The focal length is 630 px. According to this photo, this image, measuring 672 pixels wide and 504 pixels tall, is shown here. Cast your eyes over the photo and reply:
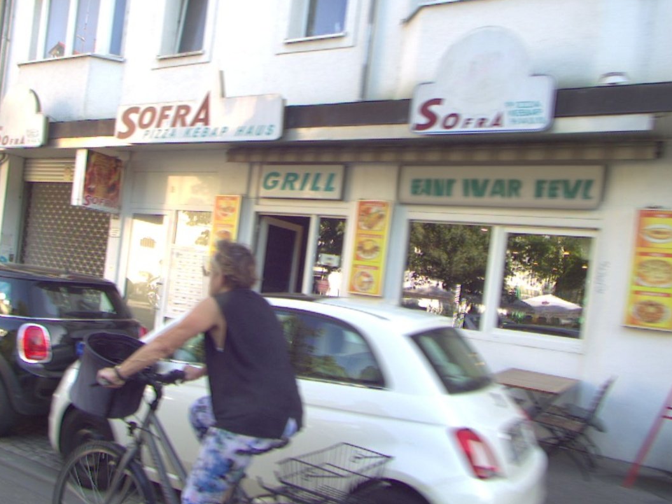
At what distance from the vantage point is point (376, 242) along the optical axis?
8286mm

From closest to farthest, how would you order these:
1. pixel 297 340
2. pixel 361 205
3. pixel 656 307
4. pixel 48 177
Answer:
1. pixel 297 340
2. pixel 656 307
3. pixel 361 205
4. pixel 48 177

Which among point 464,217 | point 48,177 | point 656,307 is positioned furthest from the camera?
point 48,177

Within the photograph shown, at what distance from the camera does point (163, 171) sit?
410 inches

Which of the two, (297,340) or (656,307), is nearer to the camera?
(297,340)

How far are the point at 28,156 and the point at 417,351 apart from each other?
11.3m

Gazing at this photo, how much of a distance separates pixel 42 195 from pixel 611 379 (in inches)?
447

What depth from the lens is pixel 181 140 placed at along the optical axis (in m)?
8.71

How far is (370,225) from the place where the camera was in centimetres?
836

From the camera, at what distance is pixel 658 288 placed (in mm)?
6736

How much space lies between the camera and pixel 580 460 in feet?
21.7

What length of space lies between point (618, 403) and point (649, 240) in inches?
66.0

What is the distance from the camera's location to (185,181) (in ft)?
33.3

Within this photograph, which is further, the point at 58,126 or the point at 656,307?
the point at 58,126

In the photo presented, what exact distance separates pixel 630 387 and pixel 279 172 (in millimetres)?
5212

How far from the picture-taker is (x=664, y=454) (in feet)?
21.7

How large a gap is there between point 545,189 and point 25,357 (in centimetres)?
573

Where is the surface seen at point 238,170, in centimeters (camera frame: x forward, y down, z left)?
(961, -120, 151)

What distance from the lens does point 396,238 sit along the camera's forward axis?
8.31m

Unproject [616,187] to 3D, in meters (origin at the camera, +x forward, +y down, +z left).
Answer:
(7.20, -0.66, -3.02)

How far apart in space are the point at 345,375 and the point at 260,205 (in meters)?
5.85

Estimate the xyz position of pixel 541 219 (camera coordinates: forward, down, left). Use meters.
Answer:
(7.51, -0.34, -2.35)

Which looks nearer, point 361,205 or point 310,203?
point 361,205
